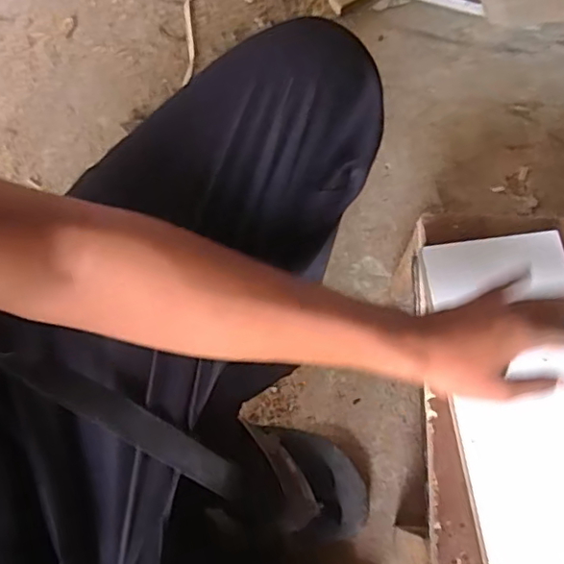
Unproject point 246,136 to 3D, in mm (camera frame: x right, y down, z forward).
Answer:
(-23, -100, 417)

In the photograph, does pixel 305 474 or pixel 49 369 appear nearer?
pixel 49 369

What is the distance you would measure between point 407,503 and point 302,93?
484mm

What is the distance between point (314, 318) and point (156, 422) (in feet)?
0.419

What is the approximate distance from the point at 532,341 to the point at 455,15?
65.9cm

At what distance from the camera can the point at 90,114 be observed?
2.984 ft

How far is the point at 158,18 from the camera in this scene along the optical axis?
965mm

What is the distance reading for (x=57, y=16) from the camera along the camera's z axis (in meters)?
0.968

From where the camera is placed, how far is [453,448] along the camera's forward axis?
49.3cm

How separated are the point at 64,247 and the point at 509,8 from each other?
2.741ft

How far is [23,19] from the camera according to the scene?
0.978 metres

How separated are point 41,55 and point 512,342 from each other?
841 millimetres

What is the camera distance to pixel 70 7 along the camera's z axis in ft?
3.174

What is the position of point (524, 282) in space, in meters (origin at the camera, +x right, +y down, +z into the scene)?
(0.202, 0.001, 0.482)

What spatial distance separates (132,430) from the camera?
397 mm

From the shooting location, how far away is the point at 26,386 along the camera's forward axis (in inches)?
14.89

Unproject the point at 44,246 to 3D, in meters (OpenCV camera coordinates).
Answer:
(-0.119, -0.018, 0.311)

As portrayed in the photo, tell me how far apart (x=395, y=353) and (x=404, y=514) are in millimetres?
344

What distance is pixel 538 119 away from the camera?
84.2 cm
